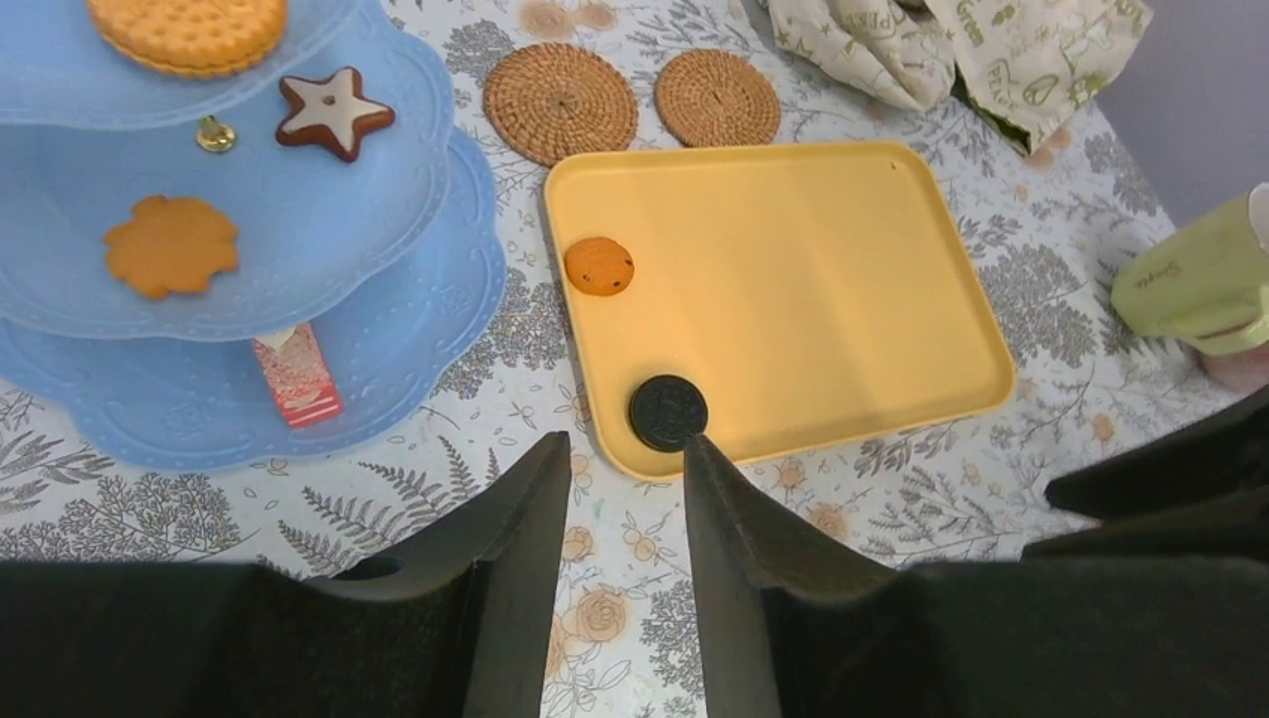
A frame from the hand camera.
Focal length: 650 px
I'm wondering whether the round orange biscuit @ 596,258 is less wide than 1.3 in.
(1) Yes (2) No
(2) No

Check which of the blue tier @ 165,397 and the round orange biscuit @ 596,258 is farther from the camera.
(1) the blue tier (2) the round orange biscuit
(2) the round orange biscuit

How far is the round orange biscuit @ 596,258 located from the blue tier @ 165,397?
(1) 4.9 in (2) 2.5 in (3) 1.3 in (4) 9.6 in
(4) 9.6 in

